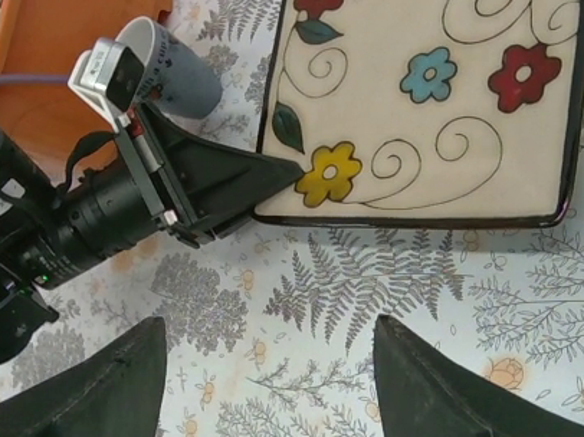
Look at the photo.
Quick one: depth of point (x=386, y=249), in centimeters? 37.9cm
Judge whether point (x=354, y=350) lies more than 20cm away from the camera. yes
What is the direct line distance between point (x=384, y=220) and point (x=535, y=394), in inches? 4.9in
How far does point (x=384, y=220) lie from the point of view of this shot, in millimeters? 333mm
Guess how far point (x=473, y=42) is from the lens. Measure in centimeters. 33.4cm
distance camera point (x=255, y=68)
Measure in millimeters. 511mm
